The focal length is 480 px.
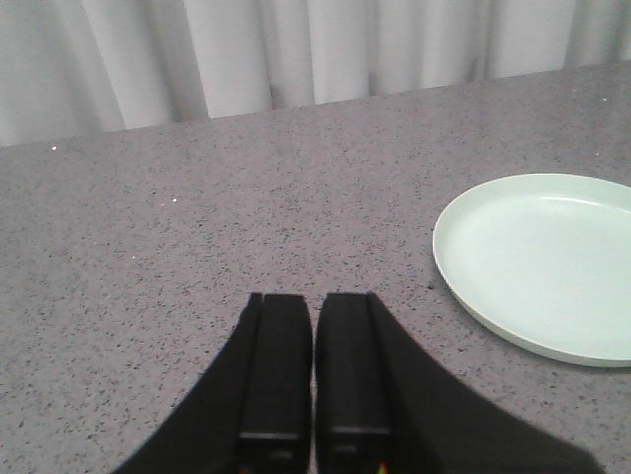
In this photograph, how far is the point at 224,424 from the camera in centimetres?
7.0

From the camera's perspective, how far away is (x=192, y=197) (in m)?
0.48

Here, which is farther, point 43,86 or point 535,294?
point 43,86

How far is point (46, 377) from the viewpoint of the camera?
1.059ft

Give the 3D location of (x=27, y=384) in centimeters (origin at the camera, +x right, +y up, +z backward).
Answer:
(-19.0, -11.1, -32.0)

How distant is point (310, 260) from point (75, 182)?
303 millimetres

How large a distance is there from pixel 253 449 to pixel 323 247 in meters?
0.33

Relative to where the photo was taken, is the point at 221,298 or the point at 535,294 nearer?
the point at 535,294

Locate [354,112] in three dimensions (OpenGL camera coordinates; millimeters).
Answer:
(46, 125, -587)

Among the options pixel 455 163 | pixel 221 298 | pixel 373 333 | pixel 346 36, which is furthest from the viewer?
pixel 346 36

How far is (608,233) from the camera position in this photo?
365 millimetres

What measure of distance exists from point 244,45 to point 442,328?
0.42m

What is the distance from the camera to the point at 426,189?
444 millimetres

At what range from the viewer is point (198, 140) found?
0.57 m

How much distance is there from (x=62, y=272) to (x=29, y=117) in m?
0.32

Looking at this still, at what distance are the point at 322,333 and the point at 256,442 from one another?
3.3cm

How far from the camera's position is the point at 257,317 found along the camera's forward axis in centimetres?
10.2

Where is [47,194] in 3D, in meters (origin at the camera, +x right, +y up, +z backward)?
(-0.283, 0.022, -0.514)

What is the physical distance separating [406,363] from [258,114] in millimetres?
562

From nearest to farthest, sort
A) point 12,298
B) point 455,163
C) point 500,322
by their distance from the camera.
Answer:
point 500,322 < point 12,298 < point 455,163

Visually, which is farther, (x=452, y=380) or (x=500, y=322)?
(x=500, y=322)

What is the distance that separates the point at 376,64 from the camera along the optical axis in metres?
0.64

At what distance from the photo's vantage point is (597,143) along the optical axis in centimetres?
47.1
